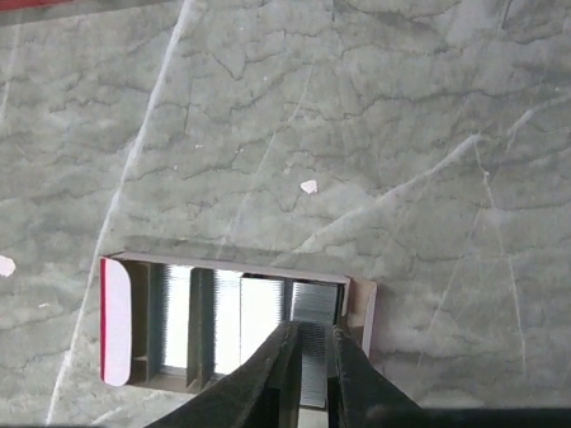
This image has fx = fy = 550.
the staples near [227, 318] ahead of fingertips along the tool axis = 0.01 meters
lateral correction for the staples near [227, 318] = left
